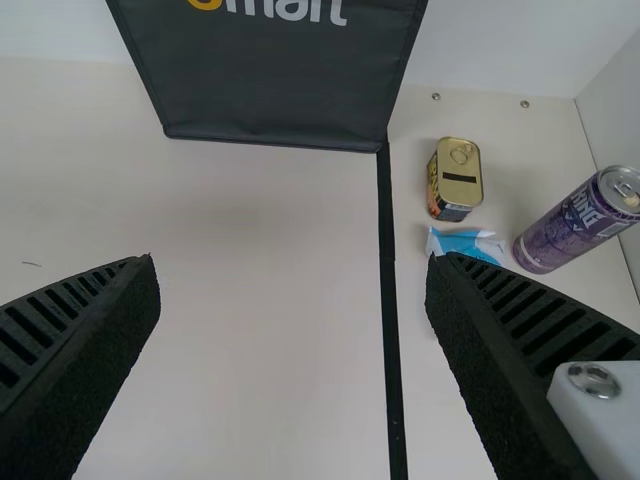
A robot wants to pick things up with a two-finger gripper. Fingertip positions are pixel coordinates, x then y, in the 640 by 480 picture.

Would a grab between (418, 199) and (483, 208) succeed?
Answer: Yes

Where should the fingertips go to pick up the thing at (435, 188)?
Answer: [[416, 187], [485, 195]]

